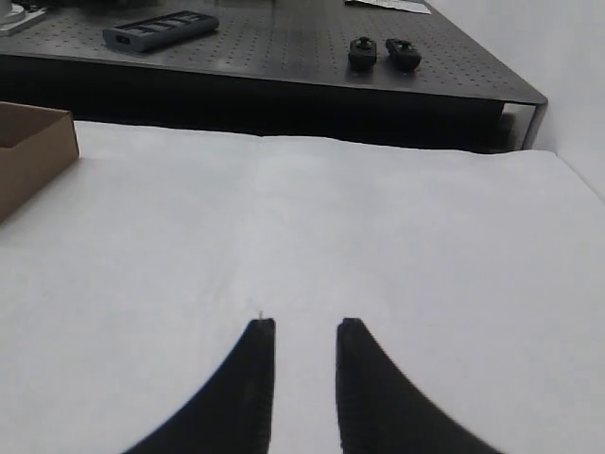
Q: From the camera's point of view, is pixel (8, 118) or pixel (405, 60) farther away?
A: Pixel (405, 60) is the more distant one.
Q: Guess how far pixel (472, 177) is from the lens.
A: It's roughly 54.9 cm from the lens.
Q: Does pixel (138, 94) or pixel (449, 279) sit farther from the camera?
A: Pixel (138, 94) sits farther back.
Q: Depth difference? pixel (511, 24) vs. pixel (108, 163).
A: Around 35.5 cm deeper.
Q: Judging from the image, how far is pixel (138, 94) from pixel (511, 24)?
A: 64.5 cm
